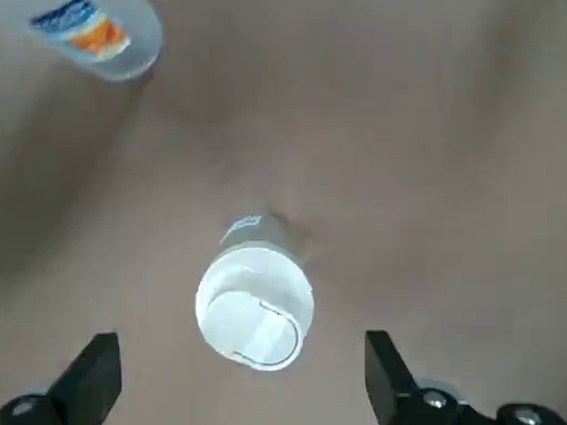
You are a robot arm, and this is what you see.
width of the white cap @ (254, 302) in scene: 5 cm.
